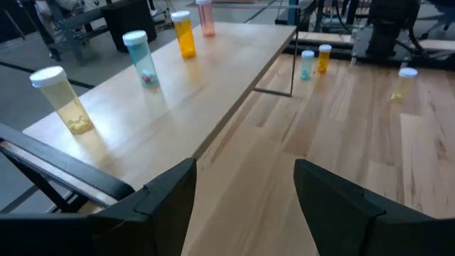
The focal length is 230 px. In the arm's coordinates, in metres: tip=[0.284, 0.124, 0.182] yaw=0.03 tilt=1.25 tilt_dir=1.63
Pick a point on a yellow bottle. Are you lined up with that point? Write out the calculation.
Yellow bottle: pixel (61, 99)
Going straight down, the gripper lands: below the picture
Gap right in the picture ≈ -0.168 m
Gap up in the picture ≈ 0.108 m
Picture right, in the arm's axes = (cos(yaw), sin(yaw)) = (cos(0.03), sin(0.03)) = (1.000, 0.030)
Picture up, in the arm's axes = (-sin(yaw), cos(yaw)) = (-0.030, 1.000)
Move = gap right × picture right + gap up × picture up = -0.168 × (1.000, 0.030) + 0.108 × (-0.030, 1.000) = (-0.171, 0.103) m
New position = tip + move = (0.284, 0.124) + (-0.171, 0.103) = (0.113, 0.227) m
Distance to move = √((-0.171)² + 0.103²) = 0.200 m
Lined up (within 0.02 m)? 0.200 ≥ 0.02, so no
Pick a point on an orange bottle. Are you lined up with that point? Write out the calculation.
Orange bottle: pixel (183, 35)
Going straight down, the gripper lands: below the picture
Gap right in the picture ≈ -0.077 m
Gap up in the picture ≈ 0.268 m
Picture right, in the arm's axes = (cos(yaw), sin(yaw)) = (cos(0.03), sin(0.03)) = (1.000, 0.030)
Picture up, in the arm's axes = (-sin(yaw), cos(yaw)) = (-0.030, 1.000)
Move = gap right × picture right + gap up × picture up = -0.077 × (1.000, 0.030) + 0.268 × (-0.030, 1.000) = (-0.085, 0.266) m
New position = tip + move = (0.284, 0.124) + (-0.085, 0.266) = (0.199, 0.390) m
Distance to move = √((-0.085)² + 0.266²) = 0.279 m
Lined up (within 0.02 m)? 0.279 ≥ 0.02, so no
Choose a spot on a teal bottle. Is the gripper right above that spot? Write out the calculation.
Teal bottle: pixel (139, 58)
Going straight down, the gripper lands: below the picture
Gap right in the picture ≈ -0.118 m
Gap up in the picture ≈ 0.193 m
Picture right, in the arm's axes = (cos(yaw), sin(yaw)) = (cos(0.03), sin(0.03)) = (1.000, 0.030)
Picture up, in the arm's axes = (-sin(yaw), cos(yaw)) = (-0.030, 1.000)
Move = gap right × picture right + gap up × picture up = -0.118 × (1.000, 0.030) + 0.193 × (-0.030, 1.000) = (-0.124, 0.189) m
New position = tip + move = (0.284, 0.124) + (-0.124, 0.189) = (0.160, 0.313) m
Distance to move = √((-0.124)² + 0.189²) = 0.226 m
Lined up (within 0.02 m)? 0.226 ≥ 0.02, so no
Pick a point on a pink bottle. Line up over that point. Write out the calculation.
Pink bottle: pixel (206, 17)
Going straight down, the gripper lands: below the picture
Gap right in the picture ≈ -0.051 m
Gap up in the picture ≈ 0.361 m
Picture right, in the arm's axes = (cos(yaw), sin(yaw)) = (cos(0.03), sin(0.03)) = (1.000, 0.030)
Picture up, in the arm's axes = (-sin(yaw), cos(yaw)) = (-0.030, 1.000)
Move = gap right × picture right + gap up × picture up = -0.051 × (1.000, 0.030) + 0.361 × (-0.030, 1.000) = (-0.062, 0.359) m
New position = tip + move = (0.284, 0.124) + (-0.062, 0.359) = (0.222, 0.483) m
Distance to move = √((-0.062)² + 0.359²) = 0.364 m
Already lined up (within 0.02 m)? 0.364 ≥ 0.02, so no
